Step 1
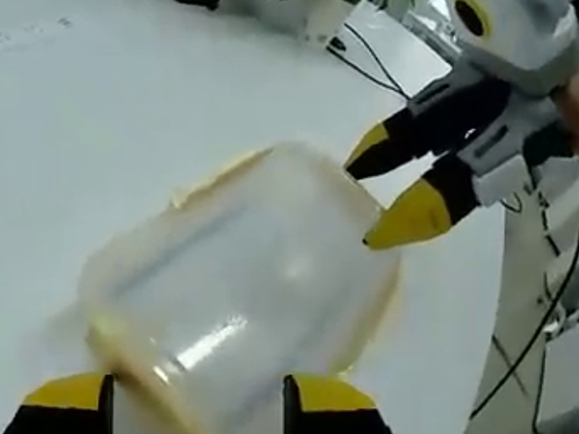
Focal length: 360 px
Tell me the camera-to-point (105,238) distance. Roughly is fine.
Roughly 201 millimeters from the viewpoint.
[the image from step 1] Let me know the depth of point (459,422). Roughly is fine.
About 266 millimeters.
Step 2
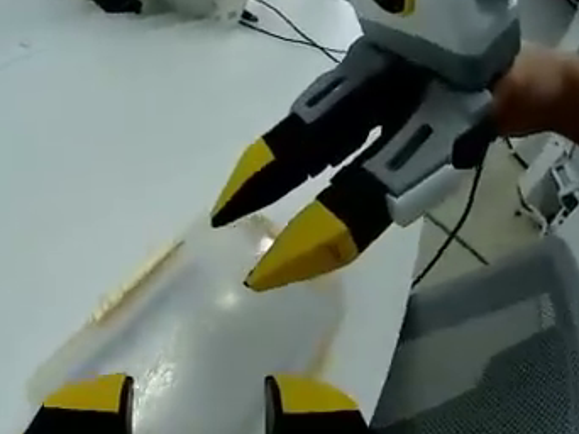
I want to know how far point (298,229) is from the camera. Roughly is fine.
Roughly 143 millimeters.
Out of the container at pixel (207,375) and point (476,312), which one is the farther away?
I'd go with point (476,312).
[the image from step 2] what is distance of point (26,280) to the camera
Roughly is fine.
It's roughly 200 millimeters from the lens.
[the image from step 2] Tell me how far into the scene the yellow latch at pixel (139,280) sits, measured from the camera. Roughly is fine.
245 millimeters, roughly.
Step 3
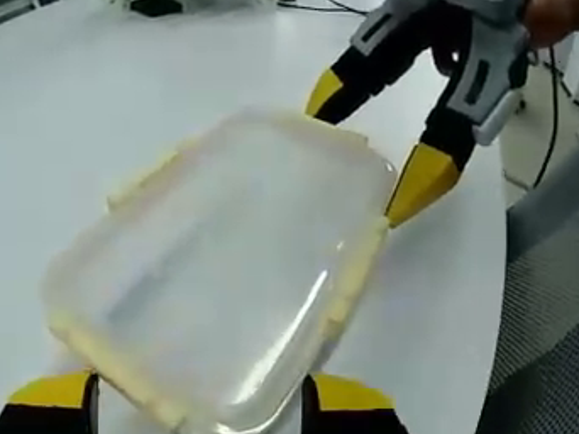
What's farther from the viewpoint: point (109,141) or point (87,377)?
The farther one is point (109,141).
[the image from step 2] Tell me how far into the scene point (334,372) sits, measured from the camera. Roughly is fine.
It's about 264 millimeters away.
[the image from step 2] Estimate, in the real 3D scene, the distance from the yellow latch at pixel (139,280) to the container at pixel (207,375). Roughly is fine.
About 86 millimeters, straight-line.
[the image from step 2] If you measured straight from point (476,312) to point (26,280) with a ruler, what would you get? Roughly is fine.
I'd say 373 millimeters.
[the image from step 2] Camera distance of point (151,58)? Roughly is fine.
It's 463 millimeters away.
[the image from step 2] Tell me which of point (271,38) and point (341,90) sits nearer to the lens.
Point (341,90) sits closer.
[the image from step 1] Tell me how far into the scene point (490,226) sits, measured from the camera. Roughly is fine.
It's roughly 540 millimeters from the lens.
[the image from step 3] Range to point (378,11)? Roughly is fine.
That's 202 millimeters.
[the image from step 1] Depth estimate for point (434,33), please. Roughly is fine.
2406 millimeters from the camera.
